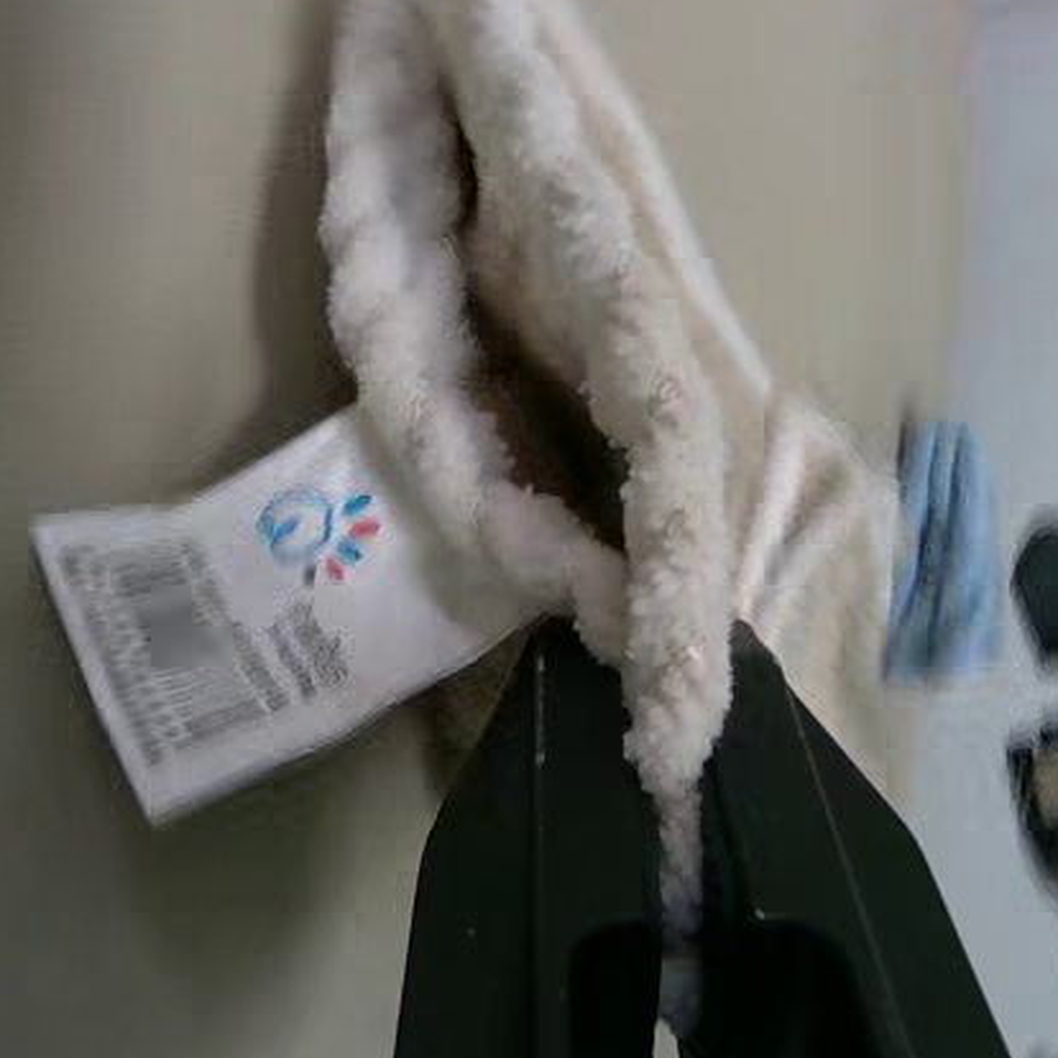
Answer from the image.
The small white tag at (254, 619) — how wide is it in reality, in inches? Roughly 1.2 in
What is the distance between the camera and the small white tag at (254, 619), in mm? Roughly 90 mm
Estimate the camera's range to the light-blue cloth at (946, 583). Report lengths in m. Roughly 0.520 m
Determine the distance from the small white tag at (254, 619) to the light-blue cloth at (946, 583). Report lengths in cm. Roughly 49.5 cm
